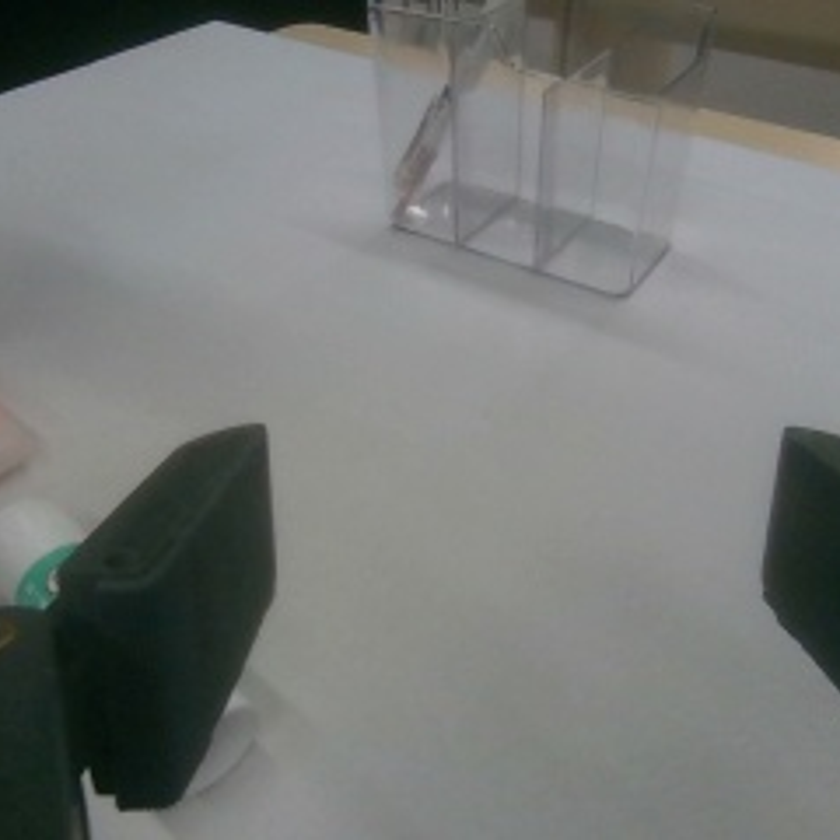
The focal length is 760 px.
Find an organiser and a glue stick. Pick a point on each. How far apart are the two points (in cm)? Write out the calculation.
Organiser: pixel (537, 89), depth ≈ 28.6 cm
Glue stick: pixel (33, 537), depth ≈ 20.6 cm
Gap in the image plane ≈ 21.5 cm
Depth gap = 28.6 - 20.6 = 8.0 cm
Straight-line distance = √(gap in the image plane² + depth gap²) = √(21.5² + 8.0²) = 22.9 cm
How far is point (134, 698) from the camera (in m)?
0.068
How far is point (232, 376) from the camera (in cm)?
29.5
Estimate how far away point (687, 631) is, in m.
0.211
